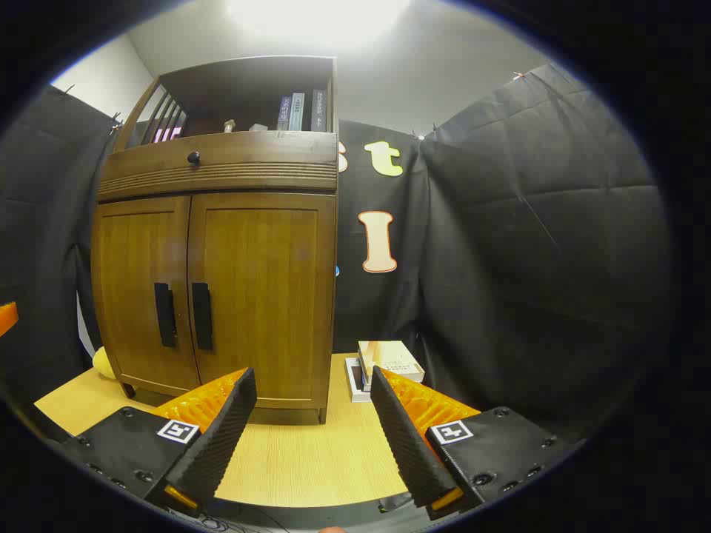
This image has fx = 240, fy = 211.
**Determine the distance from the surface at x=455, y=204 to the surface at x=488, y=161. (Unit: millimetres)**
264 millimetres

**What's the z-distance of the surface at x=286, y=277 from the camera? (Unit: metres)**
0.400 metres

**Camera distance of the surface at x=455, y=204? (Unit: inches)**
35.7 inches

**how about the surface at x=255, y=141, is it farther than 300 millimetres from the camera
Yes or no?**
yes

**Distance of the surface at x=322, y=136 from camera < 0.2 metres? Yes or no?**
no

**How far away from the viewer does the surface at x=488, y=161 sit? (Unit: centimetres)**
70.9 centimetres

